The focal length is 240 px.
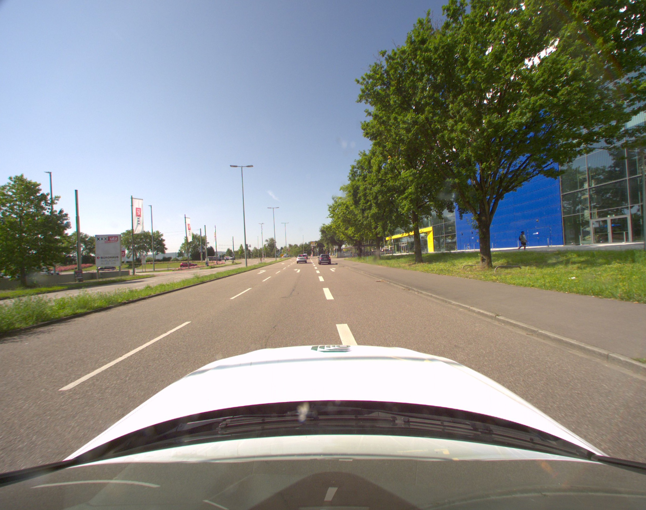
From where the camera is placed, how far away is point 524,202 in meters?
28.5

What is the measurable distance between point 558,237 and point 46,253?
161 ft

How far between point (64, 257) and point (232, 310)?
28.7 metres

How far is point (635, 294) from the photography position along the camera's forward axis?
5.55m

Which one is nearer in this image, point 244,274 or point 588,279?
point 588,279

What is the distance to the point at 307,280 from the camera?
14456 mm

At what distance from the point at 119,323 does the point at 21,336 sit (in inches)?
64.0

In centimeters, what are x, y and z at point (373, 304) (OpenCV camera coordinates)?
(138, 151, 719)

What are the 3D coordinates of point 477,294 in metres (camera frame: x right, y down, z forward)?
(4.60, 1.25, 7.43)

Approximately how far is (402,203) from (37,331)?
1997cm

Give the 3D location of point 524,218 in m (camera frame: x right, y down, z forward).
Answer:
(23.37, -4.11, 28.60)

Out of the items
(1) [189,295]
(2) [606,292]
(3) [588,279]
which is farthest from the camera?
(1) [189,295]

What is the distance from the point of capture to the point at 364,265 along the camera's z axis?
2599 cm

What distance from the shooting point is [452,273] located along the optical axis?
1267 centimetres

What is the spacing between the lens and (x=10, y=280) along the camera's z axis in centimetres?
2551

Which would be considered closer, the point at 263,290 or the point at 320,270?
the point at 263,290

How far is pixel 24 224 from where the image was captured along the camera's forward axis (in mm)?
20695

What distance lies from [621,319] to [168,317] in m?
9.62

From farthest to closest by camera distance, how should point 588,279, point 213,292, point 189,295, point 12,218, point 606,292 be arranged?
point 12,218, point 213,292, point 189,295, point 588,279, point 606,292

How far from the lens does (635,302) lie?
5289mm

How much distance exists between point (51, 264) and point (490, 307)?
34.8 metres

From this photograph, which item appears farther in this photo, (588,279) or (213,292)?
(213,292)

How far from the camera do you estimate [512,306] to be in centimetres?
577
